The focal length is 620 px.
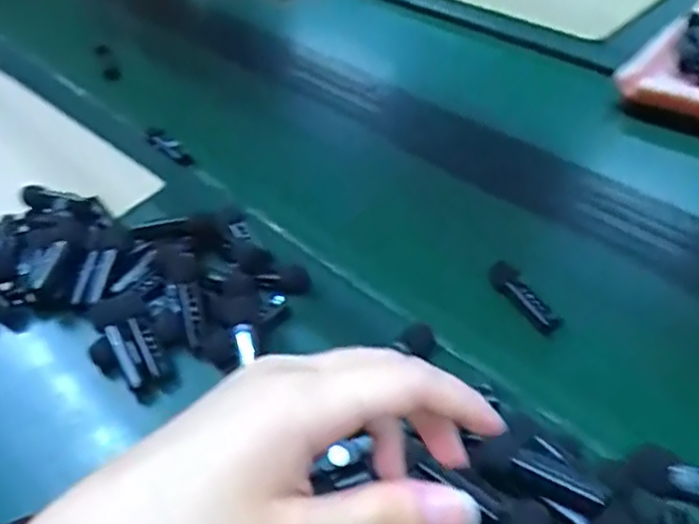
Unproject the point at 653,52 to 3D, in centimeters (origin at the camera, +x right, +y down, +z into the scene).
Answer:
(30.8, -21.2, 62.8)

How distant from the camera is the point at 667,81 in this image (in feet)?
1.95

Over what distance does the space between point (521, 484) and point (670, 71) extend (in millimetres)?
494

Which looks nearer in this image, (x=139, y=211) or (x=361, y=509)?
(x=361, y=509)

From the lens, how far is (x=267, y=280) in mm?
447

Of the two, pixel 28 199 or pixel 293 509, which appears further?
pixel 28 199

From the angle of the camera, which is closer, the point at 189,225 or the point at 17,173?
the point at 189,225

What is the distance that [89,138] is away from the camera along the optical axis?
2.083ft

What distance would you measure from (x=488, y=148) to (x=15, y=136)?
1.755ft

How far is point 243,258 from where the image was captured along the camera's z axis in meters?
0.47

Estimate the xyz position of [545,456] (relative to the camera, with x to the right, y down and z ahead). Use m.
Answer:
(0.101, 0.100, 0.318)

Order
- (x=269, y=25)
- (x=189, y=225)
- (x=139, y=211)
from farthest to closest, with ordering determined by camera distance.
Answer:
(x=269, y=25) → (x=139, y=211) → (x=189, y=225)

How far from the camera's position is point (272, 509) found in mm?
154

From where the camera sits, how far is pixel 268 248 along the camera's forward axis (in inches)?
19.05

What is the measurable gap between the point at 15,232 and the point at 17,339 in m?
0.09

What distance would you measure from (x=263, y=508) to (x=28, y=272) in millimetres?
403

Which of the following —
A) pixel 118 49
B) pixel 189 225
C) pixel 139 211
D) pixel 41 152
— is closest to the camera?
pixel 189 225

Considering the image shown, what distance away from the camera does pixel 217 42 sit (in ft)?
4.30

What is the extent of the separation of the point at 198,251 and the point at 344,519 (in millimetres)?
337

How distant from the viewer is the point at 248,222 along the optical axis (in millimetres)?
504

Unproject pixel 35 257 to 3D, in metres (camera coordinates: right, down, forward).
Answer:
(-0.243, -0.004, 0.480)

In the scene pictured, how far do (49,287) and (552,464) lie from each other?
1.202 ft

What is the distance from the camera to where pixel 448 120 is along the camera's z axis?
726mm
